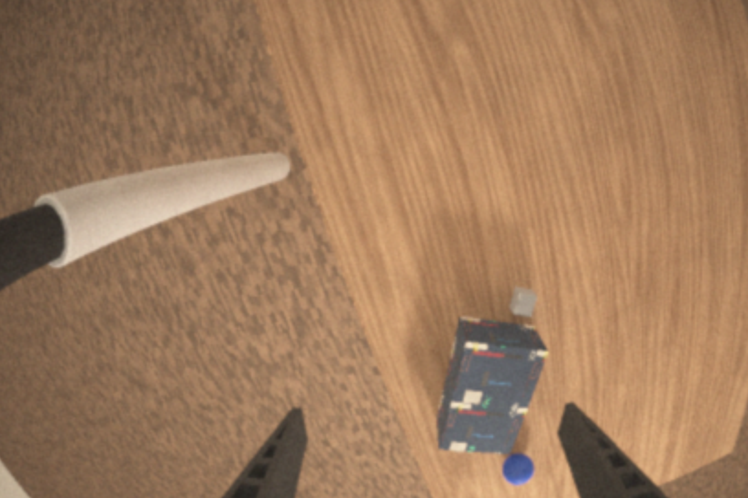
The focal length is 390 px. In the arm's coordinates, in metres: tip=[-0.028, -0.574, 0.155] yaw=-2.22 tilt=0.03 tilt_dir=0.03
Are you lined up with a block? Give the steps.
Block: pixel (523, 301)
Spot straight below the gripper: (423, 254)
Error right in the image ~ 0.091 m
Error up in the image ~ -0.037 m
Image right, in the arm's axes = (cos(yaw), sin(yaw)) = (cos(-2.22), sin(-2.22)) = (-0.605, -0.797)
Image up, in the arm's axes = (-sin(yaw), cos(yaw)) = (0.797, -0.605)
Move = error right * image right + error up * image up = 0.091 * (-0.605, -0.797) + (-0.037) * (0.797, -0.605) = (-0.085, -0.050) m
Target = tip + move = (-0.028, -0.574) + (-0.085, -0.050) = (-0.113, -0.624) m
Distance to move = sqrt((-0.085)**2 + (-0.050)**2) = 0.099 m
Lined up (within 0.02 m)? 0.099 >= 0.02, so no
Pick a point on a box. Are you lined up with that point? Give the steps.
Box: pixel (488, 385)
Spot straight below the gripper: (423, 254)
Error right in the image ~ 0.059 m
Error up in the image ~ -0.107 m
Image right, in the arm's axes = (cos(yaw), sin(yaw)) = (cos(-2.22), sin(-2.22)) = (-0.605, -0.797)
Image up, in the arm's axes = (-sin(yaw), cos(yaw)) = (0.797, -0.605)
Move = error right * image right + error up * image up = 0.059 * (-0.605, -0.797) + (-0.107) * (0.797, -0.605) = (-0.121, 0.018) m
Target = tip + move = (-0.028, -0.574) + (-0.121, 0.018) = (-0.149, -0.556) m
Distance to move = sqrt((-0.121)**2 + 0.018**2) = 0.122 m
Lined up (within 0.02 m)? 0.122 >= 0.02, so no
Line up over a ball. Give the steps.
Ball: pixel (517, 469)
Spot straight below the gripper: (423, 254)
Error right in the image ~ 0.111 m
Error up in the image ~ -0.244 m
Image right, in the arm's axes = (cos(yaw), sin(yaw)) = (cos(-2.22), sin(-2.22)) = (-0.605, -0.797)
Image up, in the arm's axes = (-sin(yaw), cos(yaw)) = (0.797, -0.605)
Move = error right * image right + error up * image up = 0.111 * (-0.605, -0.797) + (-0.244) * (0.797, -0.605) = (-0.262, 0.059) m
Target = tip + move = (-0.028, -0.574) + (-0.262, 0.059) = (-0.290, -0.515) m
Distance to move = sqrt((-0.262)**2 + 0.059**2) = 0.269 m
Already lined up (within 0.02 m)? 0.269 >= 0.02, so no
